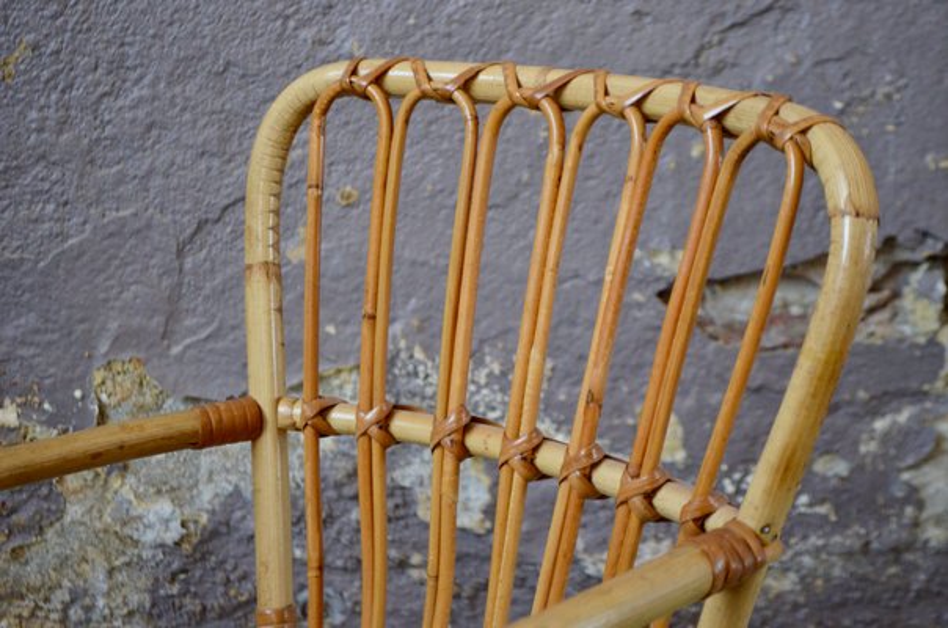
Let me know whether the tapered wooden rod at 492,448 exceeds 0.01 meters in width. (yes/no) Yes.
Estimate how far from the lens the tapered wooden rod at 492,448 is. Give it in m. Roughly 1.56 meters.
Guess the length of the tapered wooden rod at 492,448. Give it in m. Roughly 0.38 meters.
